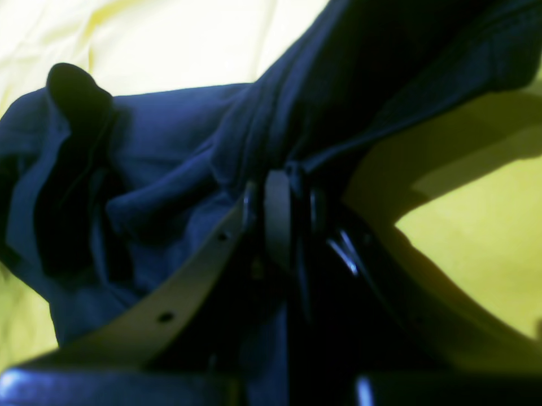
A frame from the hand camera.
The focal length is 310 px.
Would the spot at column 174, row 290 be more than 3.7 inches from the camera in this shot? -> no
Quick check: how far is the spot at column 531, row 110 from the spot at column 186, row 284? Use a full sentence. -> The actual distance between the spot at column 531, row 110 and the spot at column 186, row 284 is close to 5.8 inches.
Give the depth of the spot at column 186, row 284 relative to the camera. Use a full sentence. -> The distance between the camera and the spot at column 186, row 284 comes out to 2.7 inches.
